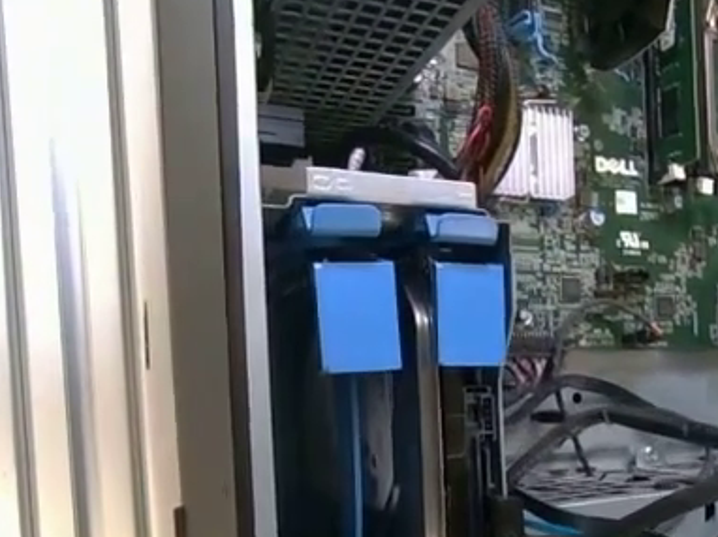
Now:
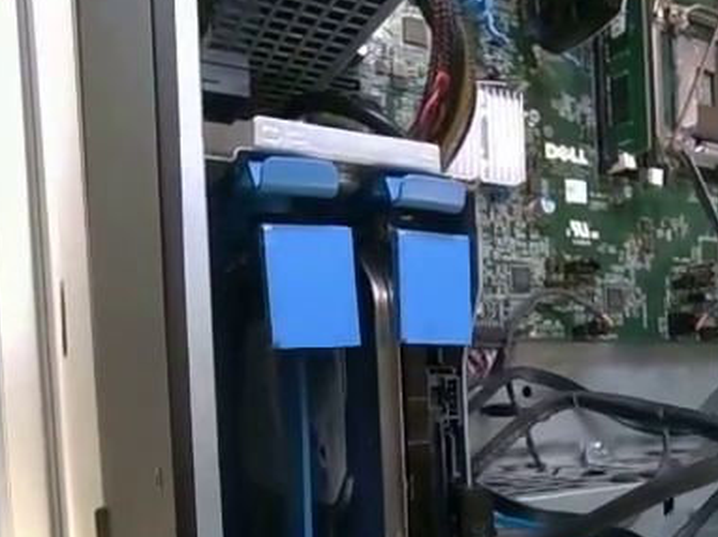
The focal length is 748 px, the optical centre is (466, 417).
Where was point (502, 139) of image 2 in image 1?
[552, 156]
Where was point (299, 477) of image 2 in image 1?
[351, 485]
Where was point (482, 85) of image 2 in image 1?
[531, 104]
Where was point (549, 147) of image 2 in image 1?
[599, 160]
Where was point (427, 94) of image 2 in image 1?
[474, 123]
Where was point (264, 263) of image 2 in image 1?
[315, 298]
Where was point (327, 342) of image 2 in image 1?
[372, 367]
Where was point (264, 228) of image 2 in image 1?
[314, 266]
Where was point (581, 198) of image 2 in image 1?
[631, 208]
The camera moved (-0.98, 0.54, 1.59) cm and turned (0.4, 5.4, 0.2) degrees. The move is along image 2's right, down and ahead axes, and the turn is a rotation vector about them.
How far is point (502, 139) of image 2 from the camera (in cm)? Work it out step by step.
Match in image 1: (552, 156)
Lens distortion: small
Corrected for the turn = (552, 156) rotated by (-0.4, -5.4, -0.2) degrees = (480, 163)
Parallax in y = 163 - 139 = 24 px
Pixels from centre = 163 - 417 = -254 px
Depth = (focal length · move down - pixels from centre · move ahead) / parallax = (748 · 0.54 - (-254) · 1.59) / 24 = (403.92 - (-403.86)) / 24 = 807.78 / 24 = 33.7 cm
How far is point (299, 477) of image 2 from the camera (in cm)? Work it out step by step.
Match in image 1: (351, 485)
Lens distortion: small
Corrected for the turn = (351, 485) rotated by (-0.4, -5.4, -0.2) degrees = (278, 492)
Parallax in x = 278 - 299 = -21 px
Pixels from centre = 278 - 466 = -188 px
Depth = (focal length · move right - pixels from centre · move ahead) / parallax = (748 · (-0.98) - (-188) · 1.59) / (-21) = (-733.04 - (-298.92)) / (-21) = -434.12 / (-21) = 20.7 cm
